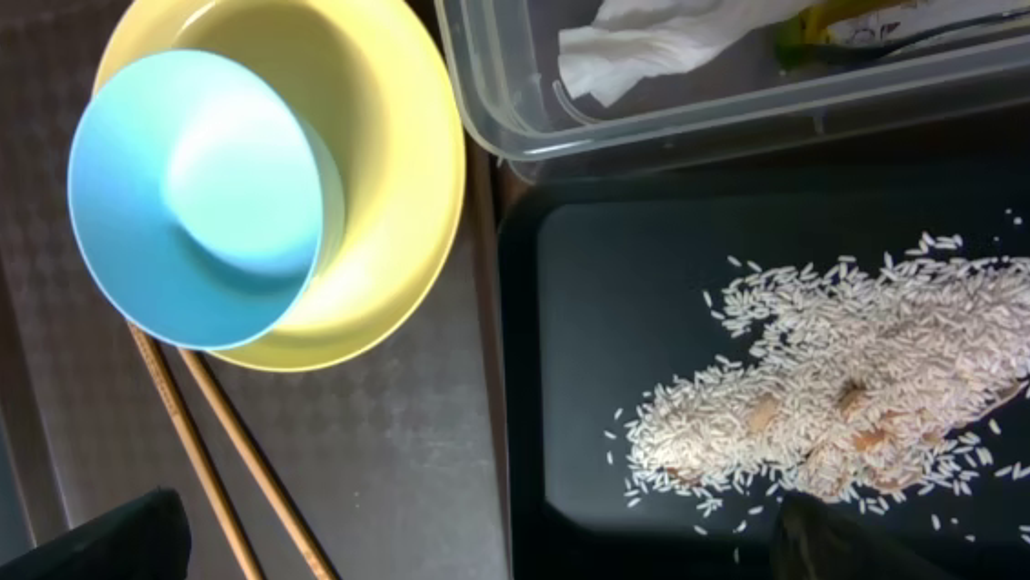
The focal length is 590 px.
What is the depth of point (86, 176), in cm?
25.1
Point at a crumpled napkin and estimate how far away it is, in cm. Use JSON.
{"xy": [660, 53], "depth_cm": 21.2}
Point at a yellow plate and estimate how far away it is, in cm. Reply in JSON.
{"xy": [387, 238], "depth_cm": 27.3}
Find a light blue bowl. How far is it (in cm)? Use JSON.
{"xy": [194, 192], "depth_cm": 28.9}
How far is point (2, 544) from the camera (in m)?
0.345
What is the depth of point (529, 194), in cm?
24.7
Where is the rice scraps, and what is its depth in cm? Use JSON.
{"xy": [824, 394], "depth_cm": 23.9}
